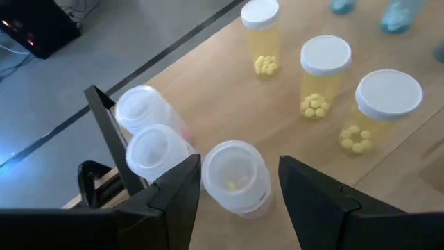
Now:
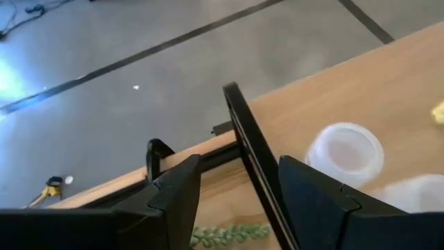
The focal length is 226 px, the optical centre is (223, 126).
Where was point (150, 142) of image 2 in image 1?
[81, 164]
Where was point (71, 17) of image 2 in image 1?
[26, 80]
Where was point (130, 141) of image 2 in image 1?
hidden
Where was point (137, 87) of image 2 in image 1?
hidden
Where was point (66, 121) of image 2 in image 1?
[39, 182]
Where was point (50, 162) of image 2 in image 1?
hidden
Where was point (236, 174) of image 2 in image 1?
hidden
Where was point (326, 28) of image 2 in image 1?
hidden
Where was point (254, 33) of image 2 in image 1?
hidden
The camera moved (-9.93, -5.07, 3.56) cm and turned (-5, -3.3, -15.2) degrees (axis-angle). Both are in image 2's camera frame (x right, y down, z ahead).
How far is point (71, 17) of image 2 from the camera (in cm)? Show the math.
Match in image 1: (26, 80)
Lens distortion: small
With the camera's turn undone = (26, 80) rotated by (5, 3.3, 15.2) degrees = (63, 14)
Disparity in x = 63 - 71 = -8 px, too small to triangulate
Depth by eye ≈ 200.5 cm
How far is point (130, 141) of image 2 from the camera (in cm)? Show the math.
Match in image 1: hidden, so can't triangulate
Depth by eye ≈ 133.1 cm
